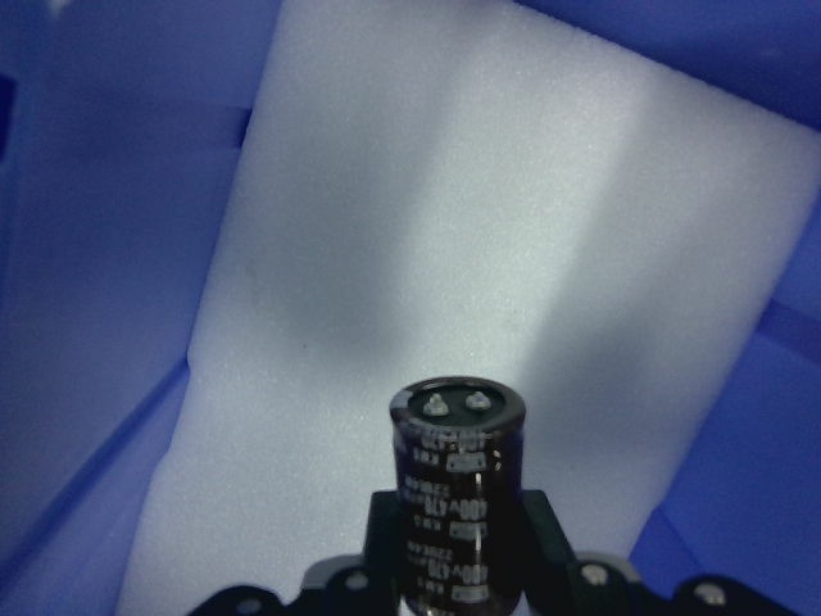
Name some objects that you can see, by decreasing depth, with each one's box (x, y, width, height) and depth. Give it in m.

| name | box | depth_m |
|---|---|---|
| white foam sheet | [119, 0, 702, 616] | 0.230 |
| blue plastic bin | [0, 0, 821, 616] | 0.133 |

